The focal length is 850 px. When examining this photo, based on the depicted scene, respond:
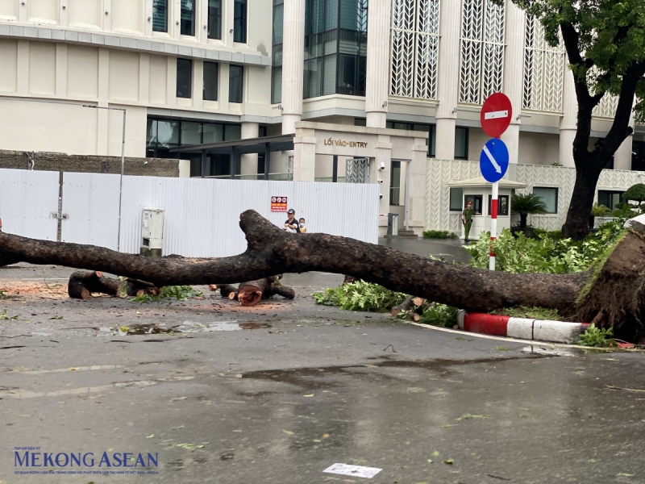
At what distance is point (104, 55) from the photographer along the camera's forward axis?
4266cm

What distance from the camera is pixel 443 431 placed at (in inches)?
207

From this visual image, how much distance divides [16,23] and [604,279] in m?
37.2

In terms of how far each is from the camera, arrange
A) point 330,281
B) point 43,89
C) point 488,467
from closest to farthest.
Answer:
point 488,467, point 330,281, point 43,89

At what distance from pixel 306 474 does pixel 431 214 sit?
122ft

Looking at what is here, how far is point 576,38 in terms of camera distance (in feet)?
83.0

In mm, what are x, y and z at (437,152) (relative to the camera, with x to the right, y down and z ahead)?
(6016, -4665, 44656)

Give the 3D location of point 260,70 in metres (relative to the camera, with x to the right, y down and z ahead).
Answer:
(-3.46, -9.48, 47.19)

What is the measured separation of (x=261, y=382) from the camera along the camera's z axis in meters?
6.71

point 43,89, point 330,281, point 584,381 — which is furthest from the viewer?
point 43,89

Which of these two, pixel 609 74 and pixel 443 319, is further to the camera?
pixel 609 74

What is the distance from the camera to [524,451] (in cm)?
483

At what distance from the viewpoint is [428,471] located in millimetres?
4453

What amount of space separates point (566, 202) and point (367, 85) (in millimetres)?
12448

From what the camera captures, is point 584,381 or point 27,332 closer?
point 584,381

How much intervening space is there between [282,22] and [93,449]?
4326 cm

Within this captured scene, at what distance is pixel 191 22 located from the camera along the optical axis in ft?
147

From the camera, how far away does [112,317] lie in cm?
1064

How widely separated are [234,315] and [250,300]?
111 cm

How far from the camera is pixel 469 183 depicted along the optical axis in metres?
39.1

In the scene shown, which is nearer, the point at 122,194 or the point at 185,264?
the point at 185,264

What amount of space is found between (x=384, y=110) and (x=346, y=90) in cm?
232

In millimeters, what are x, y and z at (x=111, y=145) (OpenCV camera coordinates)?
(-10646, -4865, 43062)
